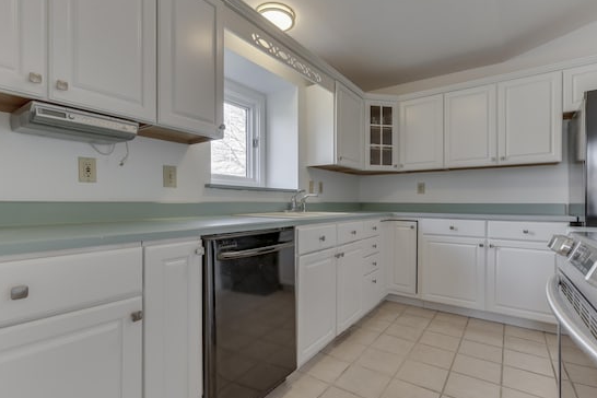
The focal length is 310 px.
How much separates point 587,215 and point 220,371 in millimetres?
2239

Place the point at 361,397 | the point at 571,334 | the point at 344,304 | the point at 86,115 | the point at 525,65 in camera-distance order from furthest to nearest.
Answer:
the point at 525,65 → the point at 344,304 → the point at 361,397 → the point at 86,115 → the point at 571,334

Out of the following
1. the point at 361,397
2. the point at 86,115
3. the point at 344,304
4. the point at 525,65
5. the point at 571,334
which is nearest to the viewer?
the point at 571,334

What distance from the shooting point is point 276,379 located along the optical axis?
1.49 metres

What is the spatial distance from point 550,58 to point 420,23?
1.32 metres

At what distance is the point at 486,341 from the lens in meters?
2.09

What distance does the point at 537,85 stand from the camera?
2405mm

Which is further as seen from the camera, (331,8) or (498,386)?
(331,8)

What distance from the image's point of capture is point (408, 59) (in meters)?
2.84

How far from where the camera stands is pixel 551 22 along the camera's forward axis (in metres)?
2.33

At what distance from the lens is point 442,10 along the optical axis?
7.03ft

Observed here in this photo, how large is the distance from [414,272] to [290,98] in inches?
73.7

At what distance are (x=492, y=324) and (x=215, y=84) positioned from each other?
104 inches

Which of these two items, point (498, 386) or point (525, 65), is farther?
point (525, 65)

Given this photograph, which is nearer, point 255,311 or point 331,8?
point 255,311

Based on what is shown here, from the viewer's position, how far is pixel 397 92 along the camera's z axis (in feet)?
11.3

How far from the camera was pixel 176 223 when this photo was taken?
53.5 inches

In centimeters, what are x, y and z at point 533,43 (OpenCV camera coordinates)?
(202, -134, 259)

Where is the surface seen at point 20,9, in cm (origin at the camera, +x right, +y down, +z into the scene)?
(-86, -59, 100)

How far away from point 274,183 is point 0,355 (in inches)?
81.0

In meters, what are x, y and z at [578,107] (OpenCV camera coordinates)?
(2.09, -0.68, 2.22)

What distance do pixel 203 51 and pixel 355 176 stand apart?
7.81ft

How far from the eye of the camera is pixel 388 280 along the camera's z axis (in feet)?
9.16
